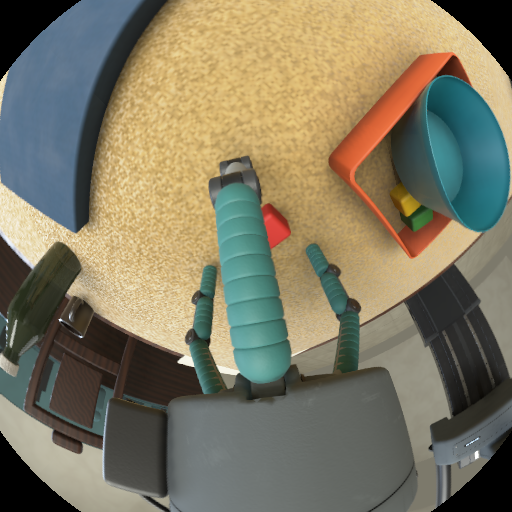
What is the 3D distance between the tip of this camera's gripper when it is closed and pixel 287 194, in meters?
0.049

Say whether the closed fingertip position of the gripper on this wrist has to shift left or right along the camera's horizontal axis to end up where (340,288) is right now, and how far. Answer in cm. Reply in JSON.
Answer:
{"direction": "right", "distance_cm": 7.1}

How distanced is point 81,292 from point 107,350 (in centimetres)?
117.0

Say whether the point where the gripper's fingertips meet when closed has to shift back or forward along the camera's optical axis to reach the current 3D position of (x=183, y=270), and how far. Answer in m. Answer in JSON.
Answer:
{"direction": "forward", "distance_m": 0.040}

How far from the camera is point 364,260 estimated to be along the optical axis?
211mm

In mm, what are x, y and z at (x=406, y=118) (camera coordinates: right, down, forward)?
(111, -101, 78)

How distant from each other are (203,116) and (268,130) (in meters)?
0.051

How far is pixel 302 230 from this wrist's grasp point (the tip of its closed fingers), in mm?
48

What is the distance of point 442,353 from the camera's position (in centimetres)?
32.2

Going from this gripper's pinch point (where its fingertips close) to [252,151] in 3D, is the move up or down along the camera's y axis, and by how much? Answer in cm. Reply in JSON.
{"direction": "up", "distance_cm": 6.4}

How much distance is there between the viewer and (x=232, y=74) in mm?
89

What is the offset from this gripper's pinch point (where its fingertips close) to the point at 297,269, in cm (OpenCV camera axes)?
(5.0, 3.5, 4.2)

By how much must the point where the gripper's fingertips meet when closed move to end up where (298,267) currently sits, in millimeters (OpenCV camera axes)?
(51, 32, 40)

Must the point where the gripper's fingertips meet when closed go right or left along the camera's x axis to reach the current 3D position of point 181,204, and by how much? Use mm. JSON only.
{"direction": "left", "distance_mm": 68}

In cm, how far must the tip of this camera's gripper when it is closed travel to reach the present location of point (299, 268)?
7.5

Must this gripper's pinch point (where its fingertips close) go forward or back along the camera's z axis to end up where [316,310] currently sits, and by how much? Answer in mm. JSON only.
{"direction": "forward", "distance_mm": 105}

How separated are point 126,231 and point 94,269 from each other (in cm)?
12.2

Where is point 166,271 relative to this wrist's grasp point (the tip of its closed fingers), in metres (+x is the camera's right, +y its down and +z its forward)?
(-0.112, 0.038, 0.041)

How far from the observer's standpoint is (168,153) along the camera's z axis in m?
0.127

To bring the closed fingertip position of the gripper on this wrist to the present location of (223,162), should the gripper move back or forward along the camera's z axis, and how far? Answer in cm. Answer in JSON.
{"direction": "back", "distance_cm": 7.9}
